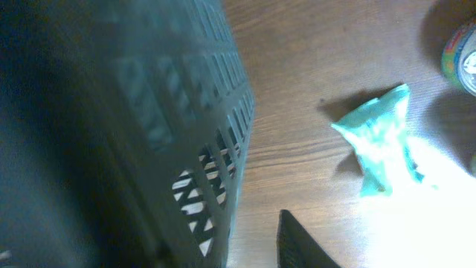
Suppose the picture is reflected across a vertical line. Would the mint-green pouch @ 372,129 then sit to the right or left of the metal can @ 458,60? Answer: Right.
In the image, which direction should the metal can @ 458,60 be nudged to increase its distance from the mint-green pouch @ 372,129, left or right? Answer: Right.
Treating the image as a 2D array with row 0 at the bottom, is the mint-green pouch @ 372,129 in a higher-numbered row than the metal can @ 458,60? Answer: No.
